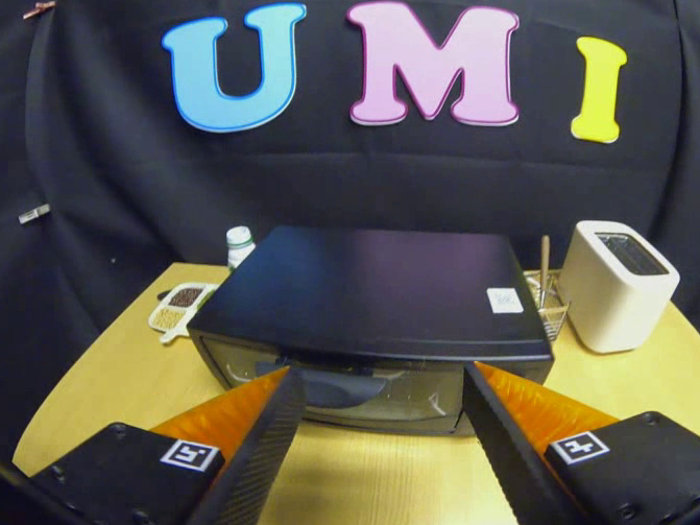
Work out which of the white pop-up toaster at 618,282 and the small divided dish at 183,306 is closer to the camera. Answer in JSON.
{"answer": "white pop-up toaster"}

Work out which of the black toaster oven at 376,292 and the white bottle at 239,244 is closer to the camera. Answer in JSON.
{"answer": "black toaster oven"}

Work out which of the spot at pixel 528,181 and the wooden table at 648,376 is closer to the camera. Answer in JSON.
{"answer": "wooden table at 648,376"}

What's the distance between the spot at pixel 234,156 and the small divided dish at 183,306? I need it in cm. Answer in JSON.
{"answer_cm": 41.5}

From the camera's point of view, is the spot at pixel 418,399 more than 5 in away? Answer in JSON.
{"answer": true}

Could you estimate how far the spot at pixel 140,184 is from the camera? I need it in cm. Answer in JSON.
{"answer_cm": 75.9}

